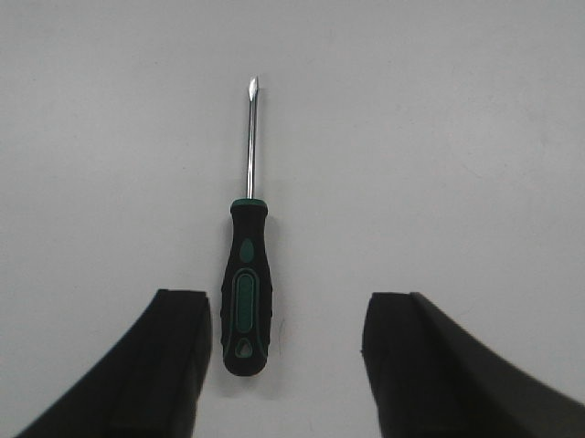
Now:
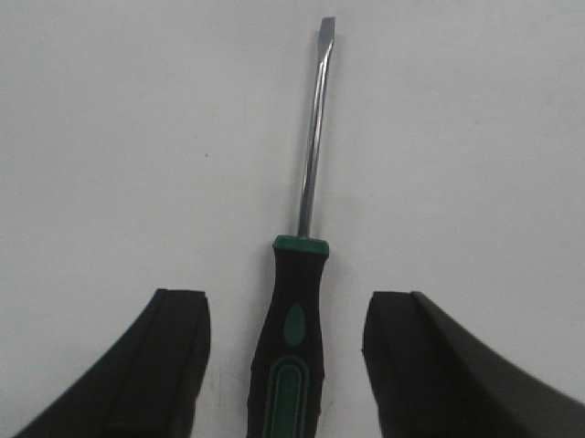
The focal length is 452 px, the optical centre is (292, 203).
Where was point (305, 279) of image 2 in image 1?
[252, 223]
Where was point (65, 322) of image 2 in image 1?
[89, 286]
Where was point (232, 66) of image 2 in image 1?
[198, 113]
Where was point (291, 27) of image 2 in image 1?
[233, 89]
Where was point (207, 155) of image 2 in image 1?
[185, 166]
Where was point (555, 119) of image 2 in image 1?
[402, 119]
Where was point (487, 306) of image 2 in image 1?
[382, 236]
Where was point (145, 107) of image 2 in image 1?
[144, 143]
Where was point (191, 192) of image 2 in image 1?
[175, 190]
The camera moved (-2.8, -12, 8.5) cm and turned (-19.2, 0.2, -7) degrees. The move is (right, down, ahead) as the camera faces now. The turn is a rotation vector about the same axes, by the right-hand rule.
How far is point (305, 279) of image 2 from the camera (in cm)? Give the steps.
Same point in image 1: (252, 223)
Lens distortion: small
With the camera's turn undone = (252, 223) rotated by (19.2, -0.2, 7) degrees = (256, 63)
Shift in y = 63 - 279 = -216 px
Pixels from centre = 63 - 203 = -140 px
Depth = (focal length * move down - pixels from centre * move ahead) / shift = (452 * (-12) - (-140) * 8.5) / (-216) = (-5424 - (-1190)) / (-216) = -4234 / (-216) = 19.6 cm
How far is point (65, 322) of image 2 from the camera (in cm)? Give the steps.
Same point in image 1: (89, 286)
Lens distortion: small
With the camera's turn undone = (89, 286) rotated by (19.2, -0.2, 7) degrees = (87, 108)
Shift in y = 108 - 322 = -214 px
Pixels from centre = 108 - 203 = -95 px
Depth = (focal length * move down - pixels from centre * move ahead) / shift = (452 * (-12) - (-95) * 8.5) / (-214) = (-5424 - (-807.5)) / (-214) = -4616.5 / (-214) = 21.6 cm
